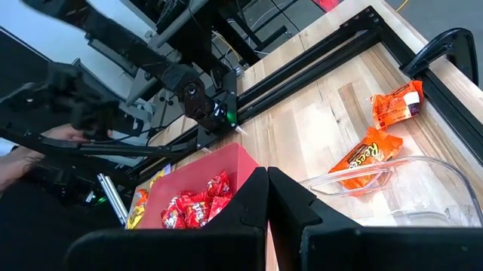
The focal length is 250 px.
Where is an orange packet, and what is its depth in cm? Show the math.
Position in the image: (395, 105)
Edges: (372, 114), (423, 95)
Apparent span = √((423 - 372)² + (114 - 95)²) = 54 px
True span ≈ 6.6 cm
Depth = focal length · true span / apparent span = 250 · 6.6 / 54 = 30.6 cm
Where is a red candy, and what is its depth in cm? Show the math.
Position in the image: (219, 184)
Edges: (207, 184), (228, 182)
Apparent span = √((228 - 207)² + (184 - 182)²) = 21 px
True span ≈ 4.1 cm
Depth = focal length · true span / apparent span = 250 · 4.1 / 21 = 48.8 cm
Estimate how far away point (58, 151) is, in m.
0.587
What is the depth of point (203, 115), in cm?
52.6
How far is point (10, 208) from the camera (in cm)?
71.8
